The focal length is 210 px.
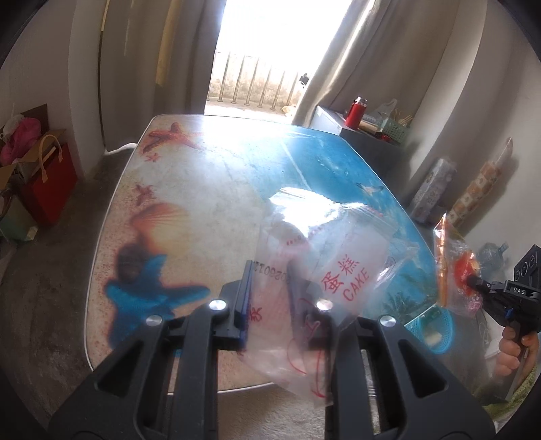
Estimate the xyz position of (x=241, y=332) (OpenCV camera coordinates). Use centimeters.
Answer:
(-1.1, 4.3, 6.8)

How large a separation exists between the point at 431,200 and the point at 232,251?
1580 mm

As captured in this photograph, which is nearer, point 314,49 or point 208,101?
point 314,49

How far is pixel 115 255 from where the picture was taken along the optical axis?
19.3 cm

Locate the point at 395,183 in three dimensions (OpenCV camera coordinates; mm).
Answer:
(948, -249, 1400)

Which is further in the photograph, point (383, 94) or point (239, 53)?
point (239, 53)

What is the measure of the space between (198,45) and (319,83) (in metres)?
0.789

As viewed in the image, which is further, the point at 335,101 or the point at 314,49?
the point at 314,49

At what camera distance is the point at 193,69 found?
80.2cm

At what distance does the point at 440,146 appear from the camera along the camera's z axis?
1034mm

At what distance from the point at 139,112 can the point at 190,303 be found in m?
1.188

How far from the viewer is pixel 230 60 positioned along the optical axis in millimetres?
1682

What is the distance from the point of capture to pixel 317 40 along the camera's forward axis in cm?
151.4

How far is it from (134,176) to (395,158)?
147.9 cm

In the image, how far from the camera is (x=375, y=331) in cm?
6.4

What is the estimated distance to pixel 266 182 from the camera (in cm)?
35.8

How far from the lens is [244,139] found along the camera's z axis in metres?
0.448
